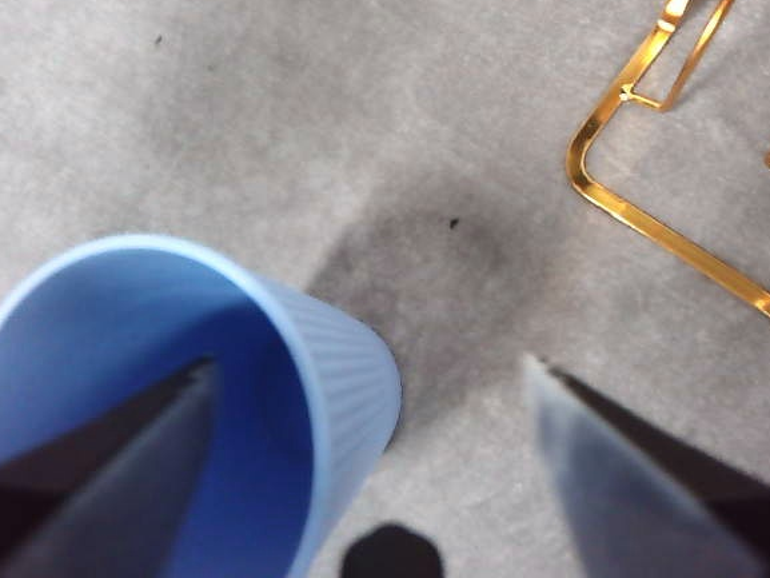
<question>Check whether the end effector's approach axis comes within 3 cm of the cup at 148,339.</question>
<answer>no</answer>
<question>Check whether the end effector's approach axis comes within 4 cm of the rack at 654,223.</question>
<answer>no</answer>
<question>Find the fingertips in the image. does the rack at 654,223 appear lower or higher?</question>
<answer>higher</answer>
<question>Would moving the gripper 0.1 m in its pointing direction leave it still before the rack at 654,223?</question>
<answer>no</answer>
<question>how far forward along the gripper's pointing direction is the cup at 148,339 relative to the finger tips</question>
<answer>around 1.1 in</answer>
